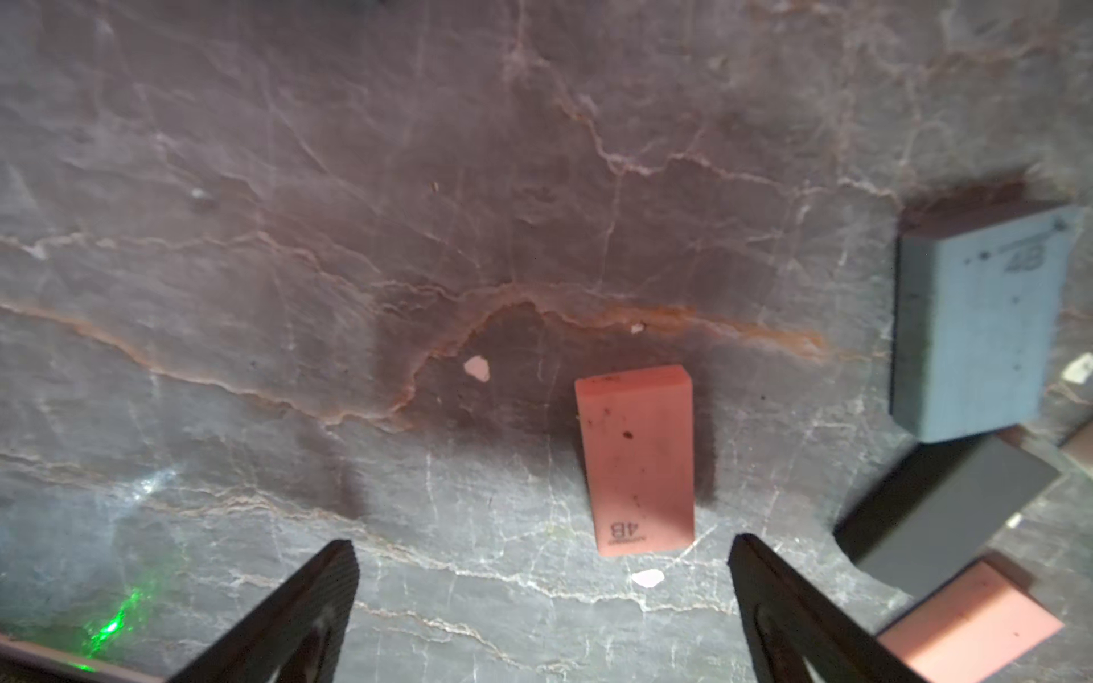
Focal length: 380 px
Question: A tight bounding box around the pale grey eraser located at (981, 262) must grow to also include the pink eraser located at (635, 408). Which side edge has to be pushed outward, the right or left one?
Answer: left

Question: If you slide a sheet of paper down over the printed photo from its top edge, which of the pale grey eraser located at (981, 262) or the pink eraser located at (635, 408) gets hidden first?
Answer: the pale grey eraser

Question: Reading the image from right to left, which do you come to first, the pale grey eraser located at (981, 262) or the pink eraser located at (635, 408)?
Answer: the pale grey eraser

